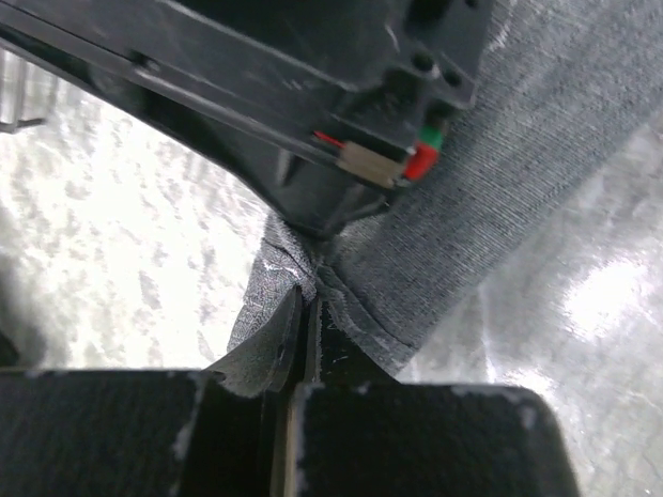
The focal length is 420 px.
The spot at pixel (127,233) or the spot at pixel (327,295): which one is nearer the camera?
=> spot at pixel (327,295)
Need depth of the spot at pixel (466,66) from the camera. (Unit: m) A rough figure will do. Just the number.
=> 0.07
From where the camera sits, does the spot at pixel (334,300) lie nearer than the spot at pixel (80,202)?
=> yes
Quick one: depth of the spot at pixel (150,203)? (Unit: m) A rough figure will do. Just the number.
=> 0.20
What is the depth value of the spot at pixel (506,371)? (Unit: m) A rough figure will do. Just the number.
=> 0.16
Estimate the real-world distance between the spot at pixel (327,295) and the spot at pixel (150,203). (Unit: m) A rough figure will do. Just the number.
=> 0.11
